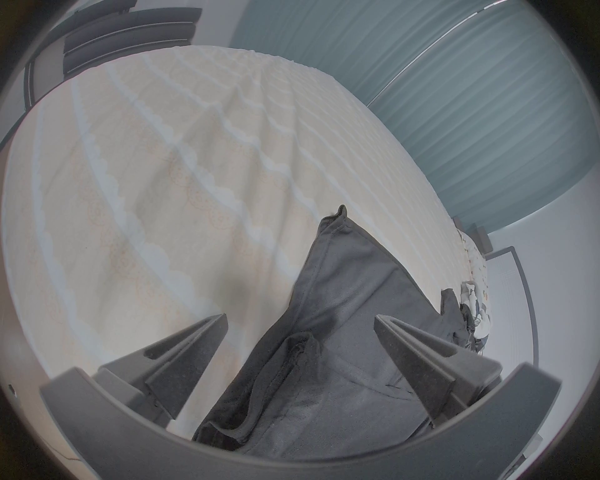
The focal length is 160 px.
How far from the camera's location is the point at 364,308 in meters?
0.17

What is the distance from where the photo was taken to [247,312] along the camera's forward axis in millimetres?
114

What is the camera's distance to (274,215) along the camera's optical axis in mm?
159

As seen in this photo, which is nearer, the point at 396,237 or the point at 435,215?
the point at 396,237

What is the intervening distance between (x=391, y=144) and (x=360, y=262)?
75.0cm

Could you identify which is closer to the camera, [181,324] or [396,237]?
[181,324]

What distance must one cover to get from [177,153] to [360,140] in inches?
17.21

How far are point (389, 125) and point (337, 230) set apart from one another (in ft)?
4.75

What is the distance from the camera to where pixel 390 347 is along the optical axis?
7.1 cm

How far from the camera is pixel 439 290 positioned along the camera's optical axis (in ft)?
1.10

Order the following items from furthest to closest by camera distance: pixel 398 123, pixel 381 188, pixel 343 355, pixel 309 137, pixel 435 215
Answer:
1. pixel 398 123
2. pixel 435 215
3. pixel 381 188
4. pixel 309 137
5. pixel 343 355

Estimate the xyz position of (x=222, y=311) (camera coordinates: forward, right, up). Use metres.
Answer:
(0.105, -0.056, -0.051)

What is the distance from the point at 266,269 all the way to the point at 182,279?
0.07 meters

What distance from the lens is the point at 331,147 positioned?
0.28 m

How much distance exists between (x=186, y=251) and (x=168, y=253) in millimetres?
14

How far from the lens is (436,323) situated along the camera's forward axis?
25.8cm

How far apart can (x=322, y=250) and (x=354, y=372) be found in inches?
5.17

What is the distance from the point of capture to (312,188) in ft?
0.67

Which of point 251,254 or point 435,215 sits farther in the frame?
point 435,215

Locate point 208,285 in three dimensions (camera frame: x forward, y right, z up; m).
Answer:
(0.106, -0.066, -0.033)

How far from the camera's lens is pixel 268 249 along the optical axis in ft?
0.47

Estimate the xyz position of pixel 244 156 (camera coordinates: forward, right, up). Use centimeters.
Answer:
(16.3, -6.1, 9.3)

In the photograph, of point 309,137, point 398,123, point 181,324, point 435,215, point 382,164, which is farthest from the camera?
point 398,123
